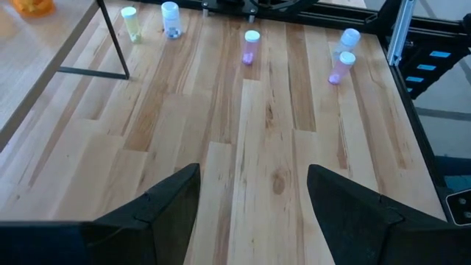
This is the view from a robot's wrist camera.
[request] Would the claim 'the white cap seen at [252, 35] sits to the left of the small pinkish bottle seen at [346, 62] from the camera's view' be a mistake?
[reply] no
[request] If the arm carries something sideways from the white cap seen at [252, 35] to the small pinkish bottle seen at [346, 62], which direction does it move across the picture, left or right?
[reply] right
